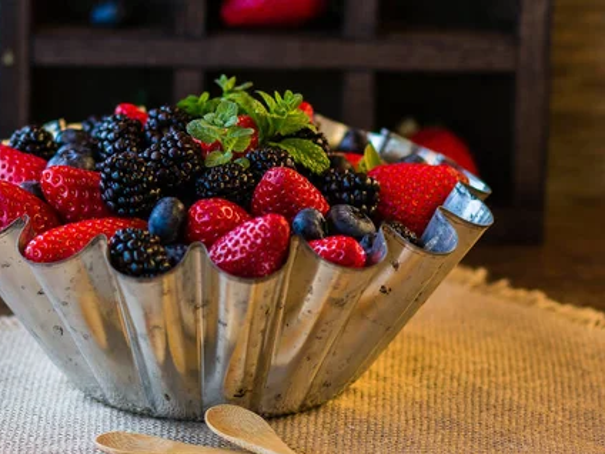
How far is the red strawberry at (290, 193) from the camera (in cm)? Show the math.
Endpoints: (250, 206), (330, 206)
Real size ≈ 3.1 cm
Apparent size = 330 - 250 = 80 px
Focal length ≈ 1890 px
Distance from the camera = focal length · real size / apparent size = 1890 · 3.1 / 80 = 73.2 cm
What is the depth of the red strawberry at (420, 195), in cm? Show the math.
Endpoints: (369, 176), (462, 176)
Real size ≈ 3.8 cm
Apparent size = 462 - 369 = 93 px
Distance from the camera = focal length · real size / apparent size = 1890 · 3.8 / 93 = 77.2 cm
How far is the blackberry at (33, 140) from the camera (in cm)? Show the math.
Endpoints: (12, 133), (57, 148)
Real size ≈ 2.0 cm
Apparent size = √((57 - 12)² + (148 - 133)²) = 47 px
Distance from the camera = focal length · real size / apparent size = 1890 · 2.0 / 47 = 80.4 cm
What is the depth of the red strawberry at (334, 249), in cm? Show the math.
Endpoints: (308, 244), (366, 255)
Real size ≈ 2.2 cm
Apparent size = √((366 - 308)² + (255 - 244)²) = 59 px
Distance from the camera = focal length · real size / apparent size = 1890 · 2.2 / 59 = 70.5 cm
